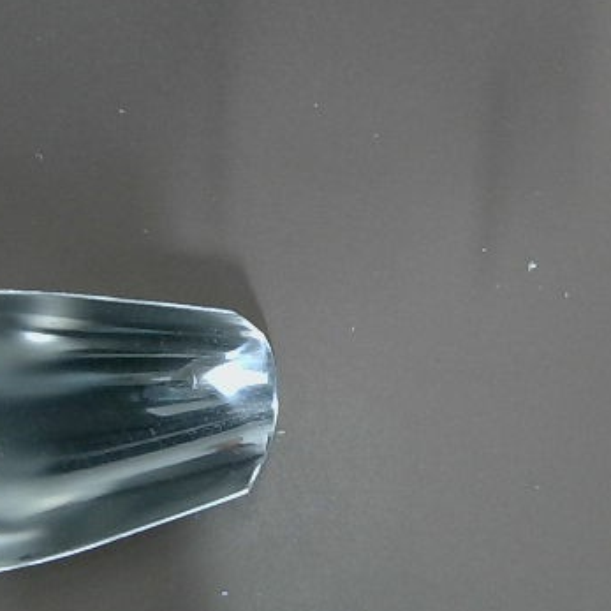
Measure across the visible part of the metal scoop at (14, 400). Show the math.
Physical size ≈ 9.8 cm
Endpoints: (14, 291), (14, 569)
Size in the image = 569 - 291 = 278 px
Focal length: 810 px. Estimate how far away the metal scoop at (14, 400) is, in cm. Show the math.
Distance from the camera = focal length × physical size / size in the image = 810 × 9.8 / 278 = 28.6 cm
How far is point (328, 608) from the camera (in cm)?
33.1
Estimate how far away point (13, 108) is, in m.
0.291
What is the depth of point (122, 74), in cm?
29.0
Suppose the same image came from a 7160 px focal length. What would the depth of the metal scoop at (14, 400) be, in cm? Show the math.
Distance from the camera = focal length × physical size / size in the image = 7160 × 9.8 / 278 = 252.4 cm
